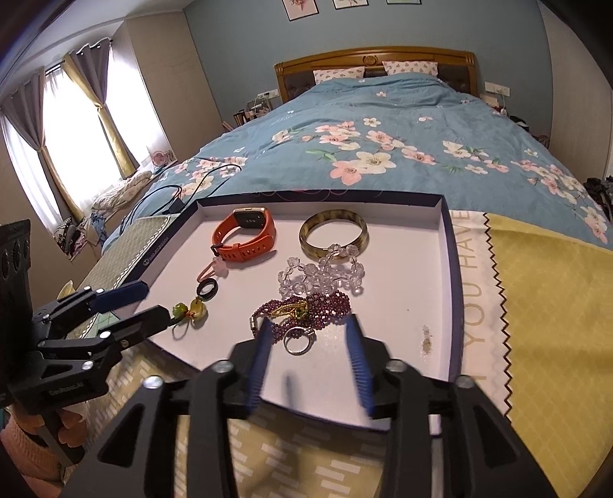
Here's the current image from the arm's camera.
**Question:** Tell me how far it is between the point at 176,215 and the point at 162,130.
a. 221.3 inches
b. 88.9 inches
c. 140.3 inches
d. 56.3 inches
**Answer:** b.

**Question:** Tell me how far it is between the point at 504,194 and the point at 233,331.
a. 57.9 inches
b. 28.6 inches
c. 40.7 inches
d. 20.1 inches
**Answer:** d.

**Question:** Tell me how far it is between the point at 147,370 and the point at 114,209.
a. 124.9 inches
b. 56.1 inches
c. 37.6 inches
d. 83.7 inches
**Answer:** d.

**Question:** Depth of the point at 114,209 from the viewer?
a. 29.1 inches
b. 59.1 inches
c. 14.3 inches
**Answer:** b.

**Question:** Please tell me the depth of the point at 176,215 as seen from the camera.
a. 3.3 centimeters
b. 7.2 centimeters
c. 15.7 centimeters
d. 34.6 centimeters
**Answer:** d.

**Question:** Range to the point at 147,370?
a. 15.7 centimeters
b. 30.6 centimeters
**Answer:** a.

